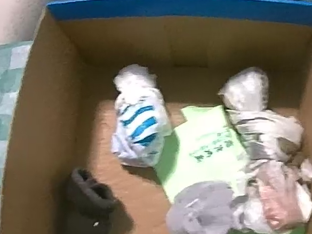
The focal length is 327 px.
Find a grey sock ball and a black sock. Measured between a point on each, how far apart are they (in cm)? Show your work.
Grey sock ball: pixel (201, 214), depth ≈ 25.2 cm
Black sock: pixel (83, 212), depth ≈ 25.8 cm
Difference across the image ≈ 9.7 cm
Depth difference = 25.8 − 25.2 = 0.6 cm
Distance = √(difference across the image² + depth difference²) = √(9.7² + 0.6²) = 9.7 cm
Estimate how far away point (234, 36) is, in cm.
26.0
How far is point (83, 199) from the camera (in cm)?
25.6
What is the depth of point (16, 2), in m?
0.682
